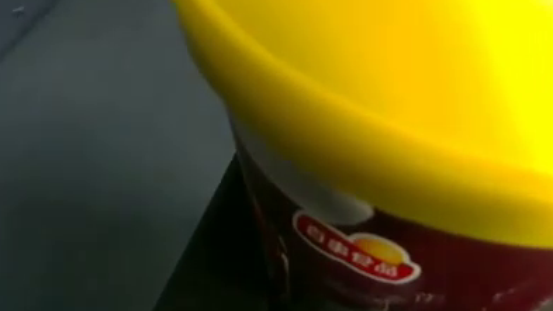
What is the distance between the camera and pixel [145, 203] in inches? Reply in plain English.

The photo places pixel [145, 203] at a depth of 10.3 inches.

Looking at this photo, is pixel [14, 239] farther from the camera than pixel [182, 79]? Write 1 for yes and 0 for no.

0

Give me the depth of pixel [135, 14]. In inches, please. Reply in plain English.

Pixel [135, 14] sits 12.9 inches from the camera.

In this image, is pixel [154, 27] over 6 inches away from the camera? Write 1 for yes and 0 for no.

1

Which lies at the greater depth: pixel [114, 35] or pixel [9, 179]? Reply in plain English.

Between pixel [114, 35] and pixel [9, 179], the more distant from the lens is pixel [114, 35].

How far is pixel [182, 79] located from pixel [9, 179] in inches? Reply in plain English.

From pixel [182, 79] to pixel [9, 179] it is 4.3 inches.

How far is pixel [114, 35] from pixel [145, 203] in inches? Reply in plain English.

The estimated distance from pixel [145, 203] to pixel [114, 35] is 4.9 inches.

How far is pixel [14, 239] away from pixel [135, 14] in inches? Reply in plain English.

The distance from pixel [14, 239] to pixel [135, 14] is 6.4 inches.

